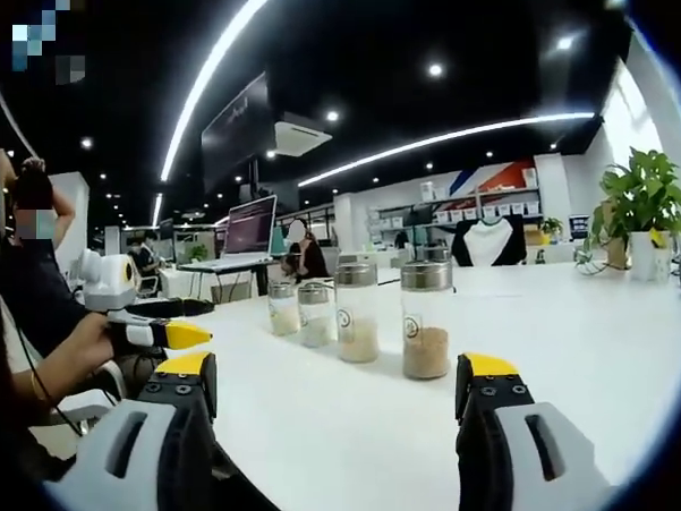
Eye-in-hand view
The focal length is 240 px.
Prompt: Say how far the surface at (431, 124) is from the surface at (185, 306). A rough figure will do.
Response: 4.4 metres

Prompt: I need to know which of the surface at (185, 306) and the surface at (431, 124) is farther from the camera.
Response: the surface at (431, 124)

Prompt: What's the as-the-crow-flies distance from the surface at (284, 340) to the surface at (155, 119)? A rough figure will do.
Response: 3.7 metres

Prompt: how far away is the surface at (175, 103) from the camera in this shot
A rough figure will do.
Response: 2.1 metres

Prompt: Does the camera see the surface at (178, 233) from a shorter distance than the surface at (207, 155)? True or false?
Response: false

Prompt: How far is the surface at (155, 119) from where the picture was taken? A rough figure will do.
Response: 2.2 metres

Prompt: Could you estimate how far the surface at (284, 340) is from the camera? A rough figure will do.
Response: 0.4 metres

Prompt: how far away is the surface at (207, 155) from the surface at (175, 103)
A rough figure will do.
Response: 2.3 metres

